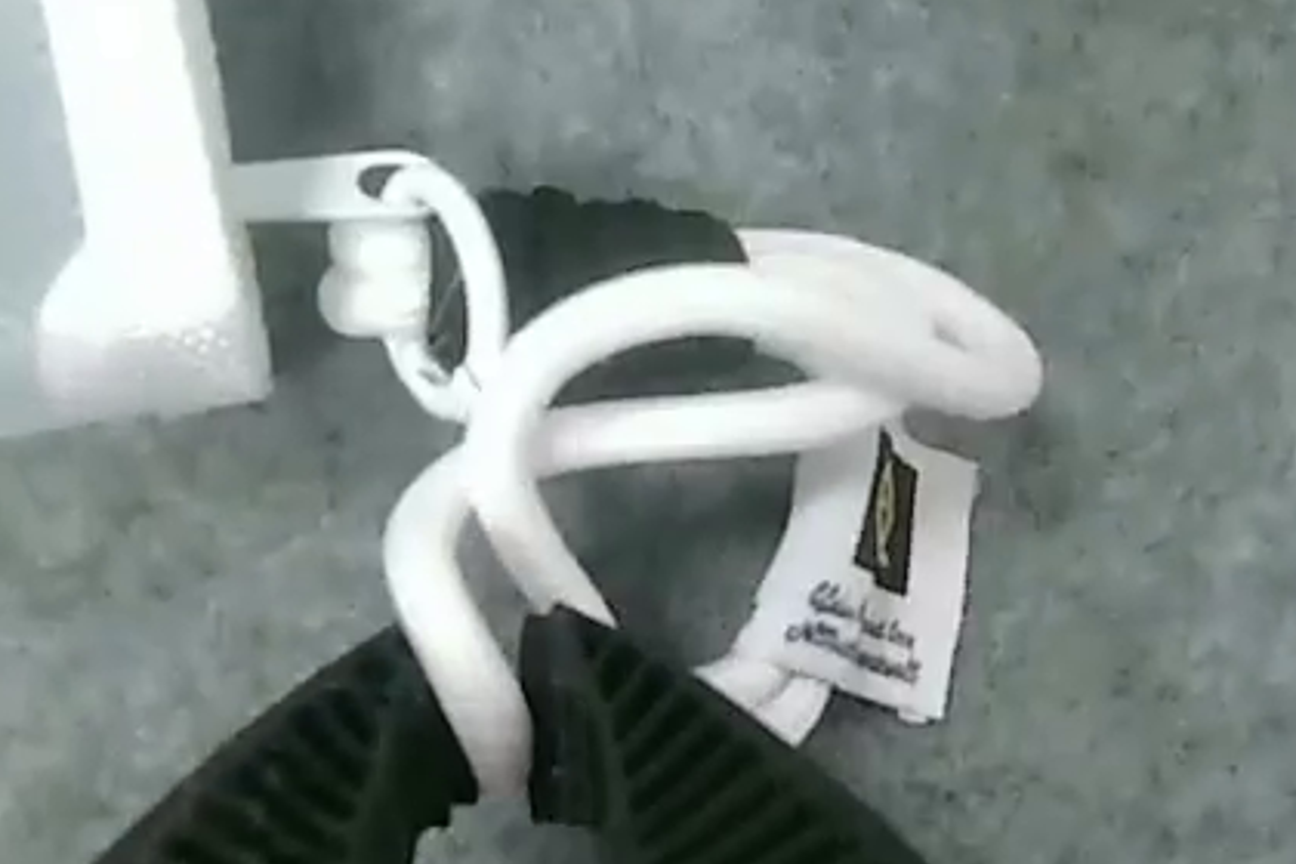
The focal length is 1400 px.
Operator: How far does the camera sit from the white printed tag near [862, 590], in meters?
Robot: Approximately 0.139 m.
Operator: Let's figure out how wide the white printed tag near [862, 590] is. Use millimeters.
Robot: Approximately 20 mm.
